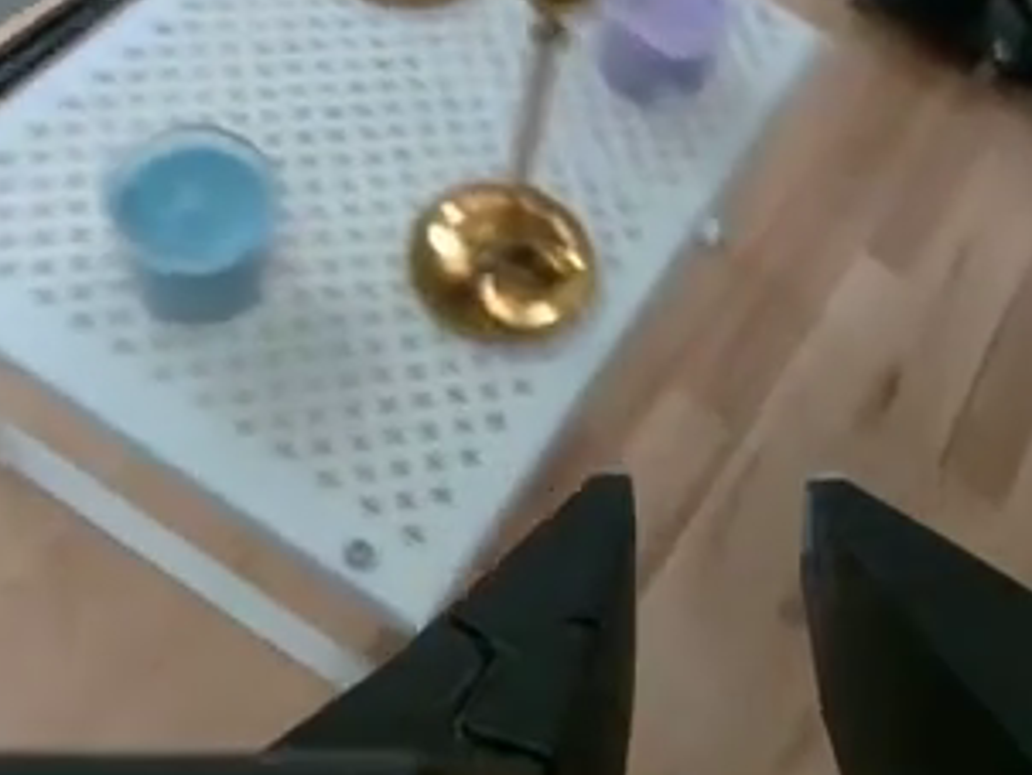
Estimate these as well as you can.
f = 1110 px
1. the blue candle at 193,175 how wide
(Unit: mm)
48 mm.
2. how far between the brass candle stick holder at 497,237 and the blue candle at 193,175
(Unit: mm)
104 mm.
